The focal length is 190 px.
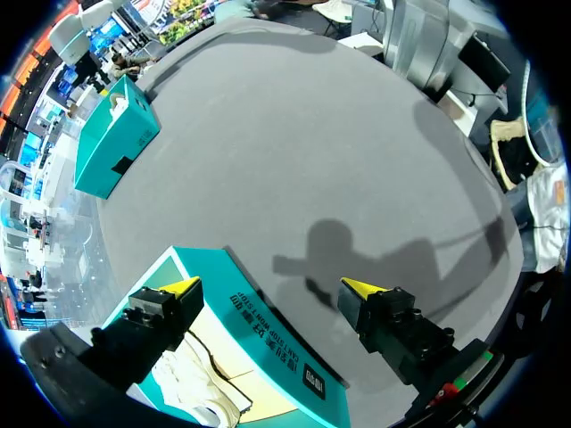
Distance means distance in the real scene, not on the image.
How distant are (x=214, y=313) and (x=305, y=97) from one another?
42.6 centimetres

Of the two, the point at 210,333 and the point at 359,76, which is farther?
the point at 359,76

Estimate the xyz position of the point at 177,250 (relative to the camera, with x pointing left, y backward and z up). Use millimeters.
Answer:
(117, -190, -42)

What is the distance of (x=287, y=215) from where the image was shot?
31.6 centimetres

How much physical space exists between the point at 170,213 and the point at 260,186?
0.205 m

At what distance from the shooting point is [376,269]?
273 mm

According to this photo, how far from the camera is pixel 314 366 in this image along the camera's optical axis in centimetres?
23.0

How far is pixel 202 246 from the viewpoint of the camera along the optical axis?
1.085 ft

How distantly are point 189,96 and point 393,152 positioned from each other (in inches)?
21.55

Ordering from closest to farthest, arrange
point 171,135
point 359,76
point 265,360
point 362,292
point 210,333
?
point 362,292, point 265,360, point 210,333, point 359,76, point 171,135

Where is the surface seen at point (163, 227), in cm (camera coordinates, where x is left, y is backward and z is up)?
(25.3, -35.4, -3.1)

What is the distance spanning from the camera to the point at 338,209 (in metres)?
0.303

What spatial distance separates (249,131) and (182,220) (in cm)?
22.9

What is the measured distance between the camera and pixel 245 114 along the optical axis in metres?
0.374

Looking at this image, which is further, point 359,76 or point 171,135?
point 171,135

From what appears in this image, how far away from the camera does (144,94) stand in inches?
18.91

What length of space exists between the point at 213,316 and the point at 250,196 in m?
0.217

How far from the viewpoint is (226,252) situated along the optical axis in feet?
1.034

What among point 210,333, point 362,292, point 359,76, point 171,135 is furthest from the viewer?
point 171,135

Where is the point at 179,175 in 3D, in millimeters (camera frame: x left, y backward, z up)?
(223, -372, 85)

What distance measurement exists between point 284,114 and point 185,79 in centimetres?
42.5

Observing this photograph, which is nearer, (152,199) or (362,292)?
(362,292)

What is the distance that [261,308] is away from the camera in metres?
0.264
